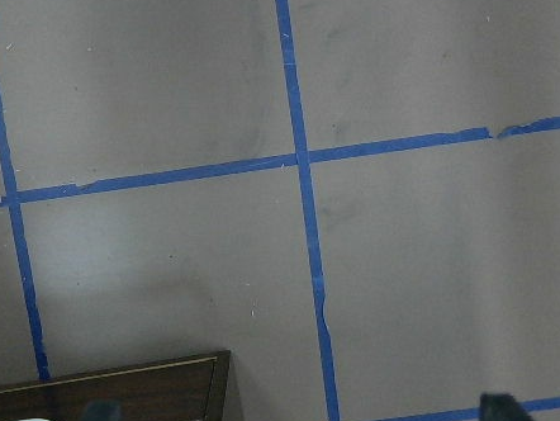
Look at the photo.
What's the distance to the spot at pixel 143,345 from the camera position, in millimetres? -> 503 millimetres
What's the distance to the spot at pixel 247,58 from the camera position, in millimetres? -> 473 millimetres
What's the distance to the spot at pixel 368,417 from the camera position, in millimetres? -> 519 millimetres
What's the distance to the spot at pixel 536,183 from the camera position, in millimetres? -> 495 millimetres
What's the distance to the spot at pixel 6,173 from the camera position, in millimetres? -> 478 millimetres
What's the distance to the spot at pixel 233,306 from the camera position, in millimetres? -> 501 millimetres
